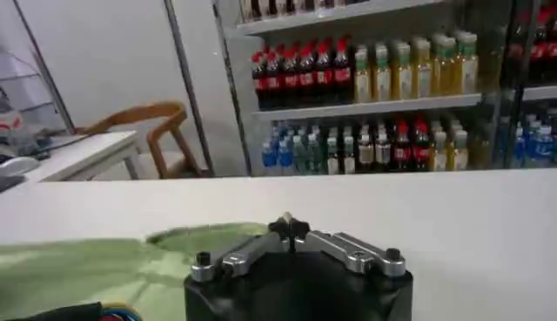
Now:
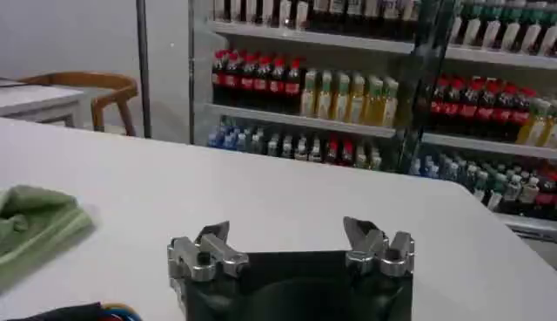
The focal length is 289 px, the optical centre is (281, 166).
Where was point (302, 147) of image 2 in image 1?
[366, 137]
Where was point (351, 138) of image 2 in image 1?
[423, 114]
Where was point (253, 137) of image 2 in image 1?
[309, 137]
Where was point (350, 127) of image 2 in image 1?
[421, 103]
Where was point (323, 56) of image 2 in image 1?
[371, 27]
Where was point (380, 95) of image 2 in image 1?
[454, 56]
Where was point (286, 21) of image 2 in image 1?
[322, 0]
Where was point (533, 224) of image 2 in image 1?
out of view
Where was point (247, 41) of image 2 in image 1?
[283, 34]
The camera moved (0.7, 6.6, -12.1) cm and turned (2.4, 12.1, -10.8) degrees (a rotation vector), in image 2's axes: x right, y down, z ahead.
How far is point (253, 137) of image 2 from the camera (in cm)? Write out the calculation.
Match in image 1: (309, 137)
Lens distortion: small
With the camera's turn undone = (309, 137) rotated by (-2.4, -12.1, 10.8) degrees = (252, 149)
Parallax in y = 149 − 137 = 12 px
Pixels from centre = 149 − 166 = -17 px
Depth = (focal length × move down − pixels from centre × move ahead) ÷ parallax = (289 × 6.6 − (-17) × (-12.1)) ÷ 12 = (1907.4 − 205.7) ÷ 12 = 1701.7 ÷ 12 = 141.8 cm
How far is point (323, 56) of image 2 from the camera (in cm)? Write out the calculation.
Match in image 1: (371, 27)
Lens distortion: small
With the camera's turn undone = (371, 27) rotated by (-2.4, -12.1, 10.8) degrees = (328, 60)
Parallax in x = 328 − 323 = 5 px, too small to triangulate
Depth by eye ≈ 155.2 cm
